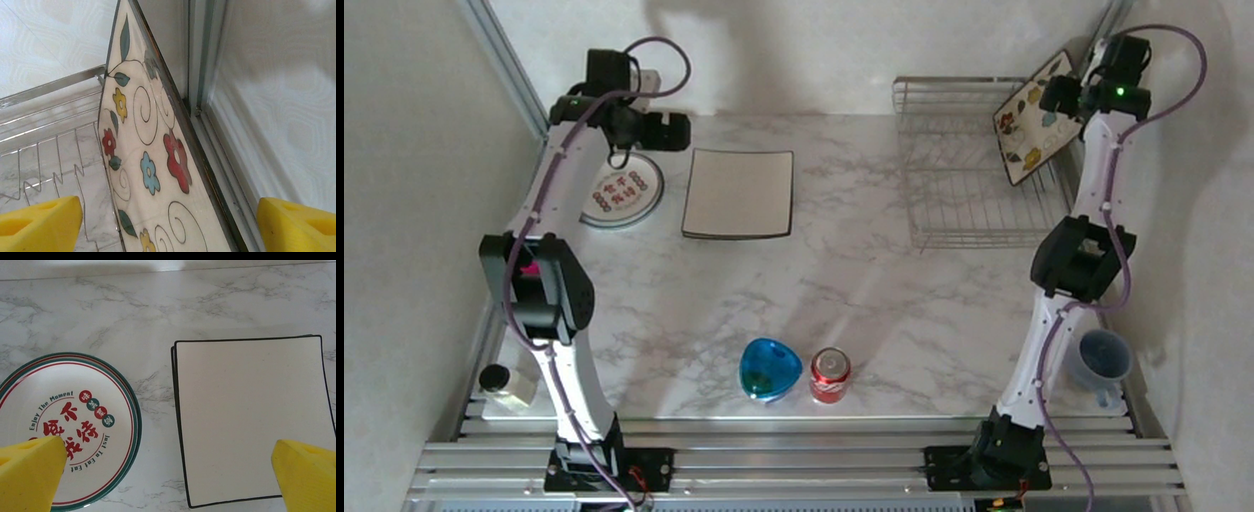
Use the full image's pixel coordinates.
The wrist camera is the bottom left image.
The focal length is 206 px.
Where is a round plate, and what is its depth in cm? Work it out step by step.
Pixel: (63, 428)
Endpoints: (25, 364), (119, 483)
Size in pixels = √((119 − 25)² + (483 − 364)²) = 152 px
True size ≈ 19.1 cm
Distance from the camera = focal length × true size ÷ size in pixels = 206 × 19.1 ÷ 152 = 25.9 cm
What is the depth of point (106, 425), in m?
0.263
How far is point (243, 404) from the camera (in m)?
0.288
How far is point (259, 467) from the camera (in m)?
0.275
